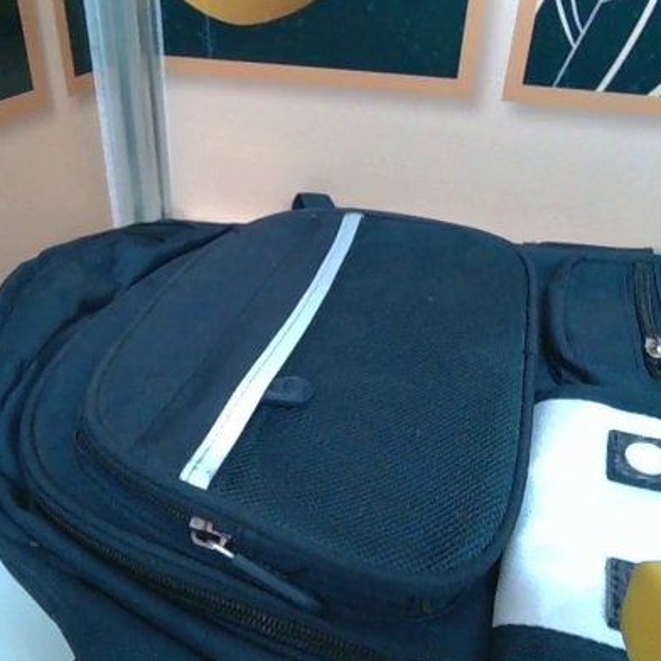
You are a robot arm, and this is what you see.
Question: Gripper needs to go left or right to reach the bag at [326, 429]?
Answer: Right.

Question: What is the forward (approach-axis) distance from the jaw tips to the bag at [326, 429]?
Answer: Around 12.5 centimetres.

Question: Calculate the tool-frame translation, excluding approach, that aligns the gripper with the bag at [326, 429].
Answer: 1.1 centimetres to the right, 5.5 centimetres down.

